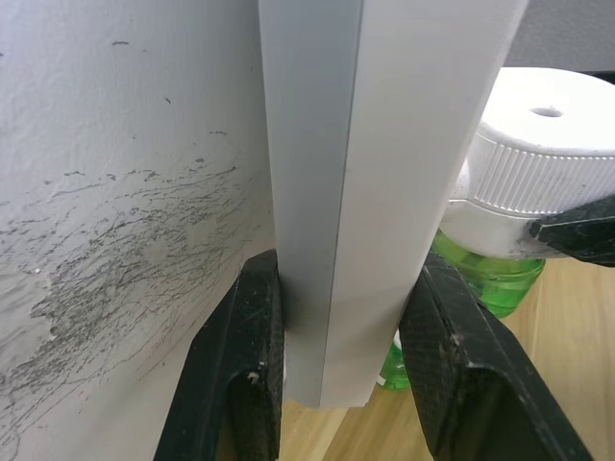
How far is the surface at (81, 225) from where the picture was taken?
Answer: about 0.08 meters
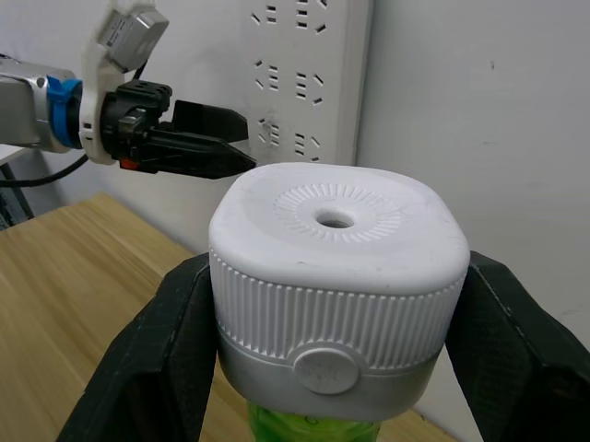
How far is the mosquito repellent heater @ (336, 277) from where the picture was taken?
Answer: about 0.06 meters
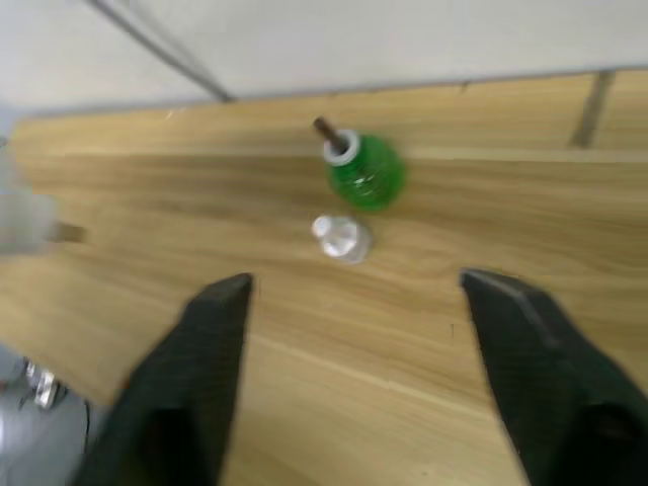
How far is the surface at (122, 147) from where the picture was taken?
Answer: about 0.45 meters
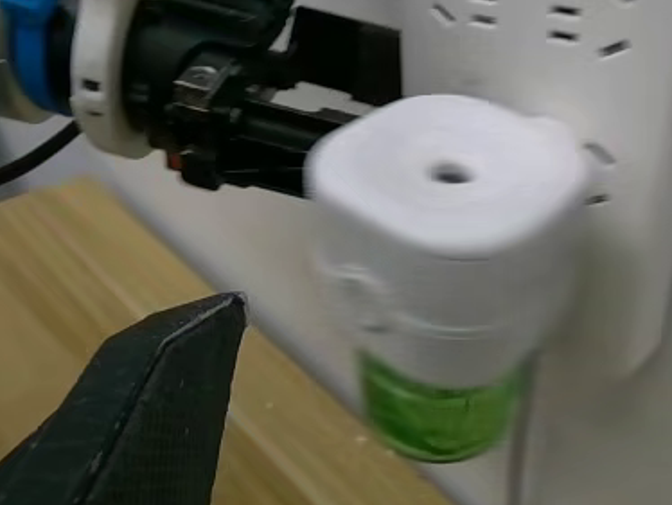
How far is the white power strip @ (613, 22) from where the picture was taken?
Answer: about 0.17 meters
